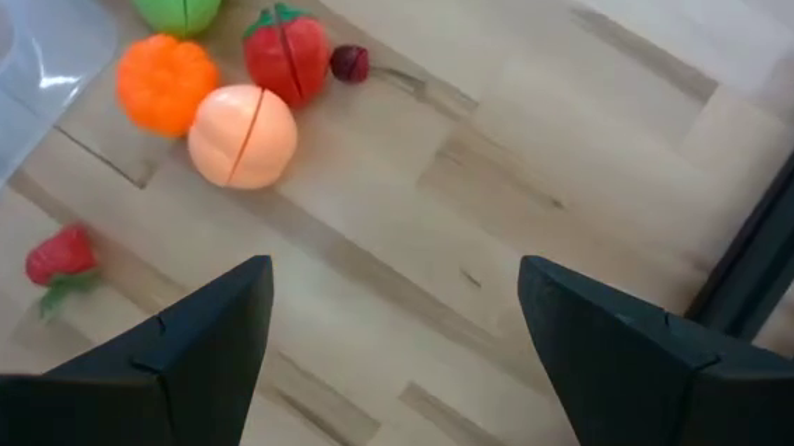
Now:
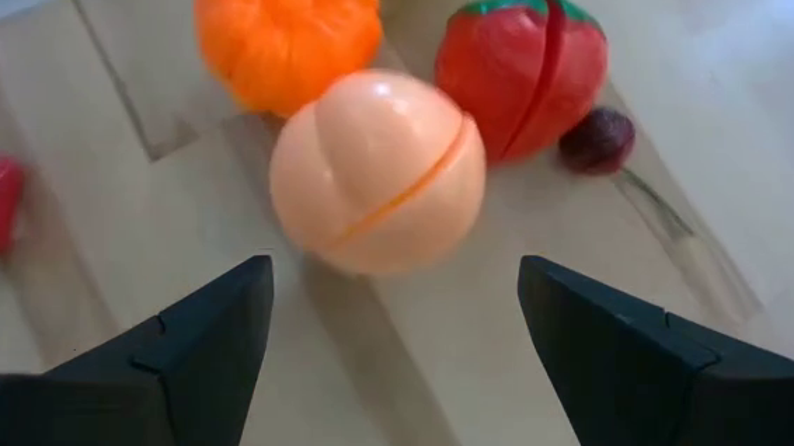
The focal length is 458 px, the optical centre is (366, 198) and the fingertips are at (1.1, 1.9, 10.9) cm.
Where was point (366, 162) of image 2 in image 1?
[225, 135]
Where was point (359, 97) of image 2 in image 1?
[211, 107]
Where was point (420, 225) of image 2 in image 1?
[263, 149]
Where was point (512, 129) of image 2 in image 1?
[293, 83]
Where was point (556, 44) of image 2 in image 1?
[285, 36]
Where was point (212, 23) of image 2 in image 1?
[132, 108]
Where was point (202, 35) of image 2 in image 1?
[131, 116]
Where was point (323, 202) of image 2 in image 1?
[218, 162]
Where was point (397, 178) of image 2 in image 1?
[240, 134]
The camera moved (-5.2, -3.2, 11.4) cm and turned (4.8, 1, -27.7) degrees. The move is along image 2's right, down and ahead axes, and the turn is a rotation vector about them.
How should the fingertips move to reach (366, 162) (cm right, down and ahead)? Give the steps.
In image 1: (225, 135)
Lens distortion: small
Corrected for the turn = (225, 135) rotated by (-4.8, -1, 27.7) degrees = (255, 113)
Disparity in x = 255 − 366 = -111 px
Pixels from centre = 255 − 366 = -111 px
Depth = (focal length × move right − pixels from centre × move ahead) / disparity = (458 × (-5.2) − (-111) × 11.4) / (-111) = (-2381.6 − (-1265.4)) / (-111) = -1116.2 / (-111) = 10.1 cm
Right of the camera = (x − centre x) × depth / focal length = (366 − 366) × 10.1 / 458 = 0.0 cm
Down from the camera = (y − centre y) × depth / focal length = (162 − 198) × 10.1 / 458 = -0.8 cm
Offset = (right, down, depth) − fingertips = (0.0, -0.8, 10.1) − (1.1, 1.9, 10.9) = (-1.1, -2.7, -0.8) cm
Between the fingers? no
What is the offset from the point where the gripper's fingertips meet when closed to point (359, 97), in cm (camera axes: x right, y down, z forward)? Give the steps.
In image 1: (211, 107)
Lens distortion: small
Corrected for the turn = (211, 107) rotated by (-4.8, -1, 27.7) degrees = (256, 82)
Disparity in x = 256 − 359 = -103 px
Pixels from centre = 256 − 366 = -110 px
Depth = (focal length × move right − pixels from centre × move ahead) / disparity = (458 × (-5.2) − (-110) × 11.4) / (-103) = (-2381.6 − (-1254)) / (-103) = -1127.6 / (-103) = 10.9 cm
Right of the camera = (x − centre x) × depth / focal length = (359 − 366) × 10.9 / 458 = -0.2 cm
Down from the camera = (y − centre y) × depth / focal length = (97 − 198) × 10.9 / 458 = -2.4 cm
Offset = (right, down, depth) − fingertips = (-0.2, -2.4, 10.9) − (1.1, 1.9, 10.9) = (-1.3, -4.3, 0.0) cm
Between the fingers? no
